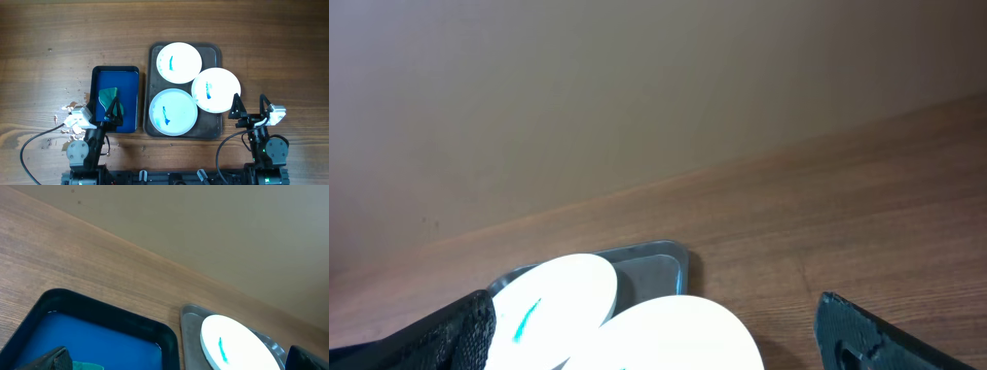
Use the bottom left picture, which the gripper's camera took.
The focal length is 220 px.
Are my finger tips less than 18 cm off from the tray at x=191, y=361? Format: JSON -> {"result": false}
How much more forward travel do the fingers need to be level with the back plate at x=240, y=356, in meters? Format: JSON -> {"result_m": 0.249}
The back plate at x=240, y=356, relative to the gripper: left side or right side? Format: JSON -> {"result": "right"}
